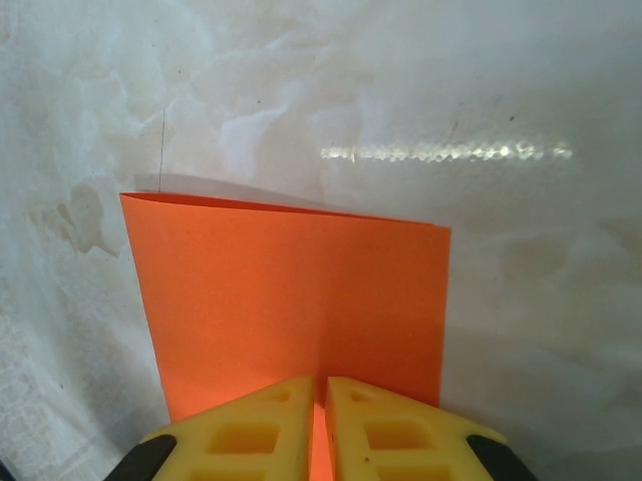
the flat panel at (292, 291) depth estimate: 9.2 centimetres
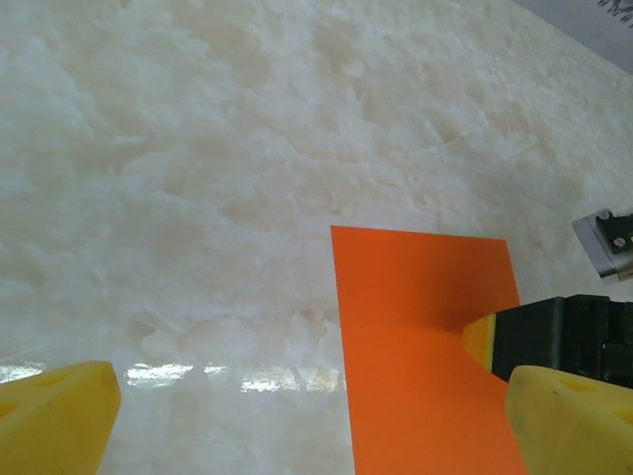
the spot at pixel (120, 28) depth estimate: 23.6 centimetres
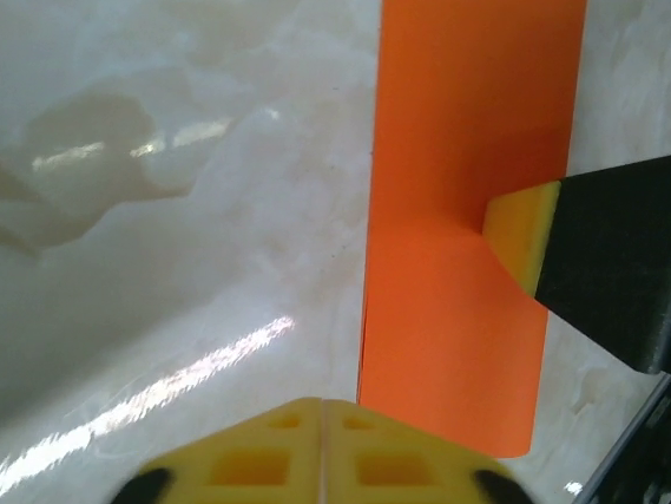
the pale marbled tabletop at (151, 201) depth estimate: 10.5 centimetres
